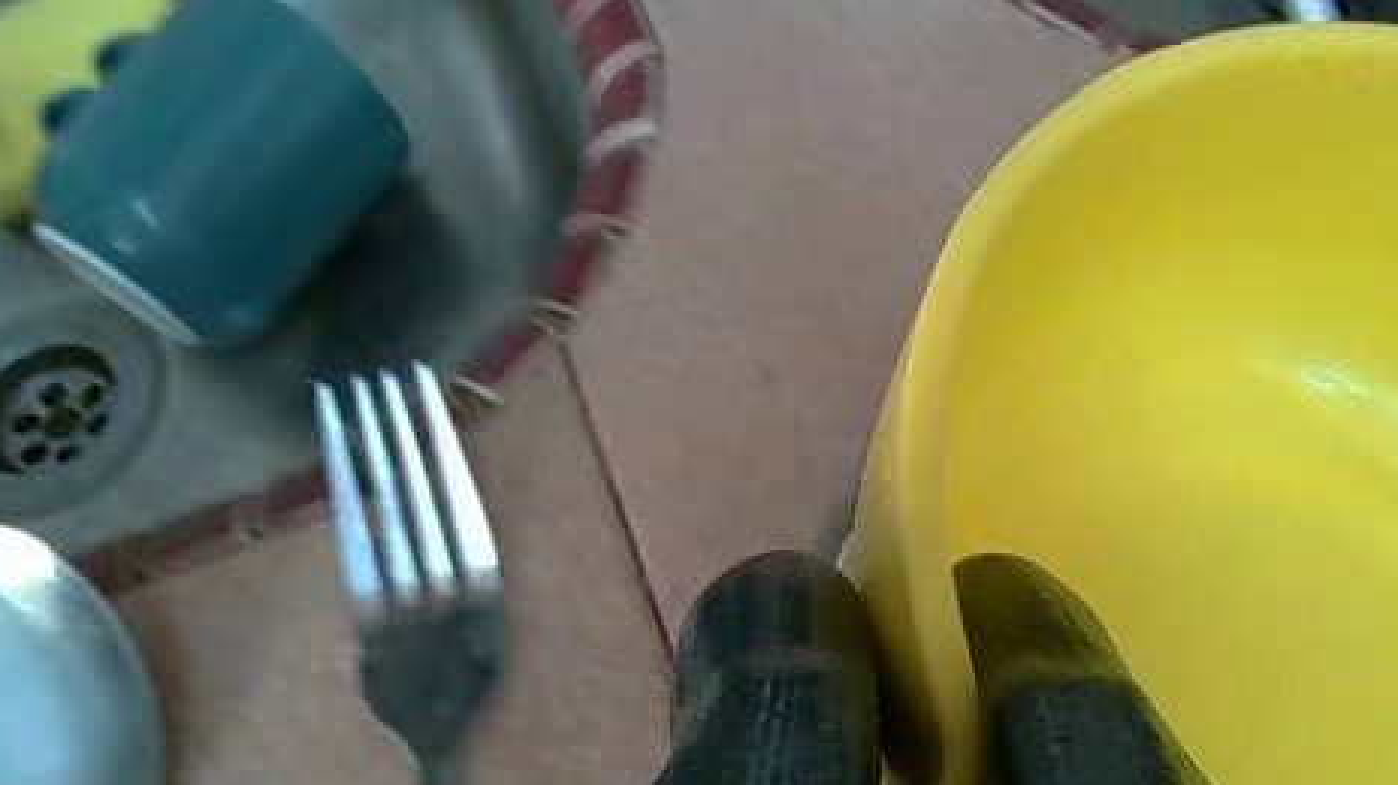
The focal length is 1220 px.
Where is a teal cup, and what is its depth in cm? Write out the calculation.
Pixel: (234, 143)
Opposite edges: (101, 289), (316, 29)
Span in the image = √((316 − 101)² + (289 − 29)²) = 337 px
True span ≈ 10.3 cm
Depth = focal length × true span ÷ span in the image = 1220 × 10.3 ÷ 337 = 37.3 cm
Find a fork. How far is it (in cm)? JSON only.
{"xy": [409, 514], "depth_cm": 19.2}
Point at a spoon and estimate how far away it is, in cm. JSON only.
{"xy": [31, 708], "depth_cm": 17.0}
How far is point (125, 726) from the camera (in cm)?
17.8
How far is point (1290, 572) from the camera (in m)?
0.151
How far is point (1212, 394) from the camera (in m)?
0.153
